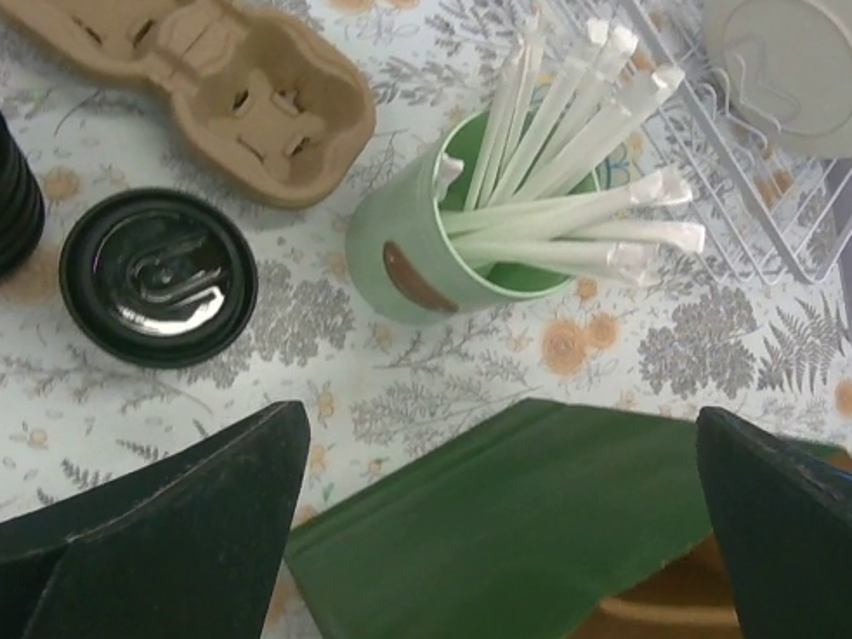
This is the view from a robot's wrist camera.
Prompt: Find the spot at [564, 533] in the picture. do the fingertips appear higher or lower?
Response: Higher.

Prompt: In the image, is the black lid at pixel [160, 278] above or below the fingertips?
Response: Above.

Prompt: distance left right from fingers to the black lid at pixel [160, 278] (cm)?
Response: Left 16.3 cm.

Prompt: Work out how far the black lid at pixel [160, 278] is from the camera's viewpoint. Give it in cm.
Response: 32.2 cm.

